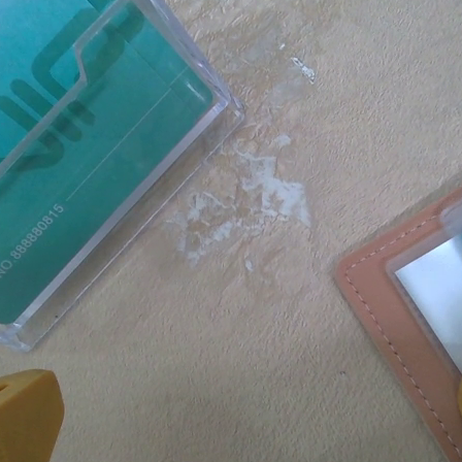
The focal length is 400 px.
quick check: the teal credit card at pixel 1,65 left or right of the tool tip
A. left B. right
A. left
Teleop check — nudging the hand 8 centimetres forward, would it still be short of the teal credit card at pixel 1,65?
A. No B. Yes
A. No
